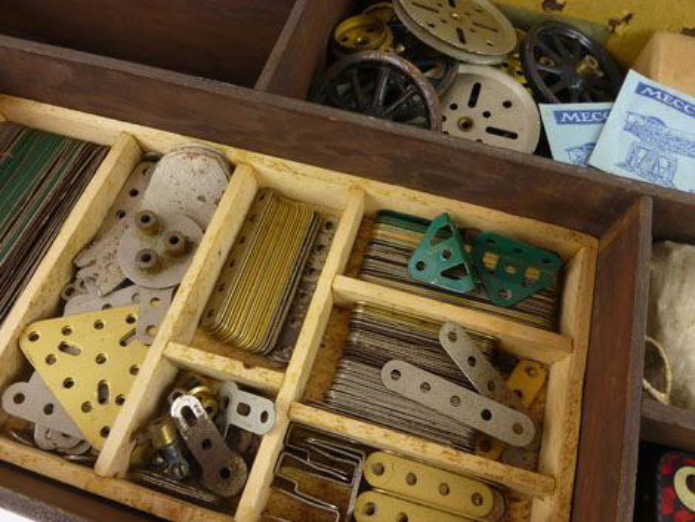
<question>Tell me the actual length of the bundle of metal strip near x=397, y=274.
A. 0.058 m B. 0.083 m C. 0.041 m D. 0.028 m</question>
<answer>B</answer>
<question>Measure longest side of the silver metal plate near x=459, y=402.
A. 0.113 m B. 0.063 m C. 0.205 m D. 0.035 m</question>
<answer>B</answer>
<question>In this image, is the brass flat plate near x=87, y=364 narrower than 0.04 m?
A. No B. Yes</question>
<answer>A</answer>
<question>Tell me the distance from the camera to the brass flat plate near x=87, y=364.
A. 0.227 m B. 0.101 m C. 0.151 m D. 0.341 m</question>
<answer>D</answer>
<question>Could you tell me the width of the silver metal plate near x=459, y=402, in m?</question>
<answer>0.012 m</answer>
<question>Find the distance between the brass flat plate near x=87, y=364 and the silver metal plate near x=459, y=402.
A. 0.144 m B. 0.038 m C. 0.020 m D. 0.074 m</question>
<answer>A</answer>
